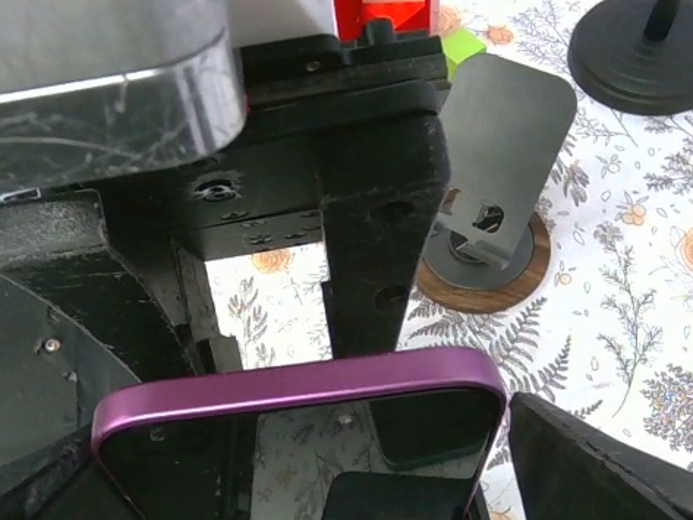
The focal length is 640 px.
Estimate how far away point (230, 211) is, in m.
0.140
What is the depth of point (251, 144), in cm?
10.5
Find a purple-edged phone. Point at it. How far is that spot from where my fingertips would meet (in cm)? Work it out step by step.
Where the fingertips would meet: pixel (335, 409), depth ≈ 14.9 cm
Purple-edged phone: pixel (292, 469), depth ≈ 12.0 cm
Forward = object depth - fingertip depth = 12.0 - 14.9 = -2.9 cm
Right of the fingertips ≈ -0.8 cm
Down from the fingertips ≈ 0.8 cm
Distance = √(forward² + right² + down²) = √((-2.9)² + (-0.8)² + 0.8²) = 3.1 cm
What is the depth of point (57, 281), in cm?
11.1
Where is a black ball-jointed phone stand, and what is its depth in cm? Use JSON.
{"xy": [649, 41], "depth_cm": 44.9}
